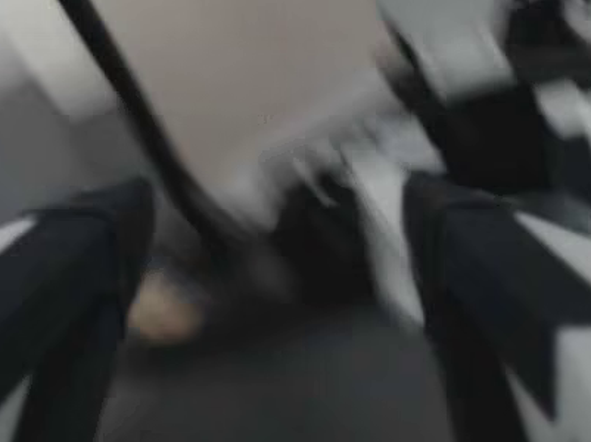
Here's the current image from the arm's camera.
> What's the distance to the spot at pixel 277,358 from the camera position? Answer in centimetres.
64.0
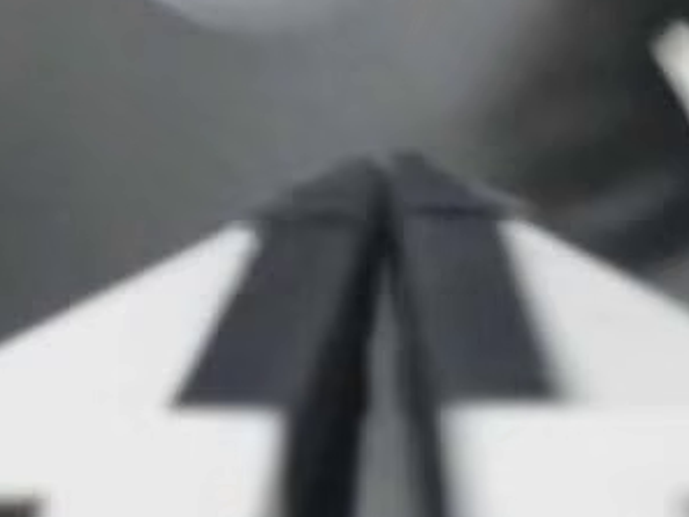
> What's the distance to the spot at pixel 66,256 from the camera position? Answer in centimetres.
39.9
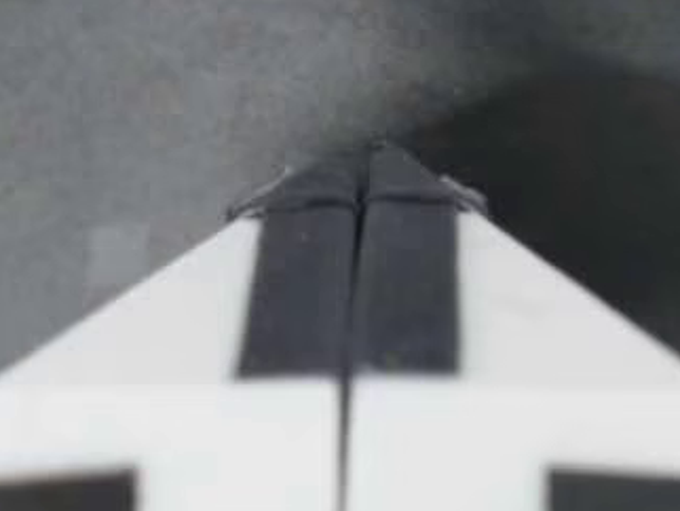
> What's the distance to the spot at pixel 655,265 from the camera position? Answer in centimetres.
41.2
